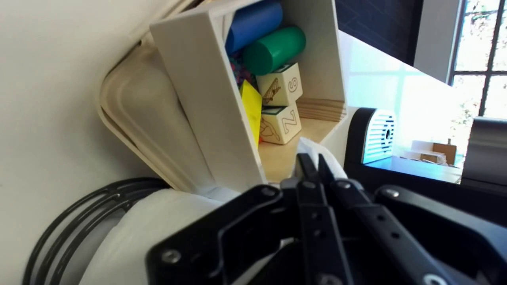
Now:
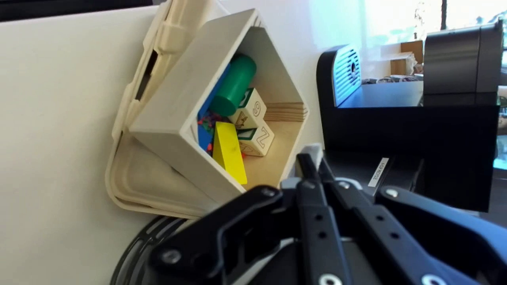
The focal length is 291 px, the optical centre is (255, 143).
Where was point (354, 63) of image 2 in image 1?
[389, 131]
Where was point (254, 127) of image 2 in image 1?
[283, 105]
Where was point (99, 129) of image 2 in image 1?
[117, 45]
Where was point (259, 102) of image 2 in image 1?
[297, 79]
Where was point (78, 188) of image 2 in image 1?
[64, 92]
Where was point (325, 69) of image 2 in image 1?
[360, 123]
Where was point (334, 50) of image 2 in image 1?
[373, 108]
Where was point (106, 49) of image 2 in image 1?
out of view
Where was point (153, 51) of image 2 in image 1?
out of view
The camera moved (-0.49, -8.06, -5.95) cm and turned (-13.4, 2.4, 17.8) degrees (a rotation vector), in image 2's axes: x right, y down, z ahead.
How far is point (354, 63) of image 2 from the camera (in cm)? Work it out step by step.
Match in image 1: (389, 131)
Lens distortion: small
With the camera's turn undone = (389, 131) rotated by (13.4, -2.4, -17.8) degrees = (360, 22)
Disparity in y = 22 - 63 = -41 px
Pixels from centre = 22 - 143 = -121 px
Depth = (focal length * move down - pixels from centre * move ahead) / disparity = (291 * (-8.06) - (-121) * (-5.95)) / (-41) = (-2345.46 - 719.95) / (-41) = -3065.41 / (-41) = 74.8 cm
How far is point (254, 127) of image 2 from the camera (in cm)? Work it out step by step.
Match in image 1: (283, 105)
Lens distortion: small
With the camera's turn undone = (283, 105) rotated by (13.4, -2.4, -17.8) degrees = (248, 28)
Disparity in y = 28 - 127 = -99 px
Pixels from centre = 28 - 143 = -115 px
Depth = (focal length * move down - pixels from centre * move ahead) / disparity = (291 * (-8.06) - (-115) * (-5.95)) / (-99) = (-2345.46 - 684.25) / (-99) = -3029.71 / (-99) = 30.6 cm
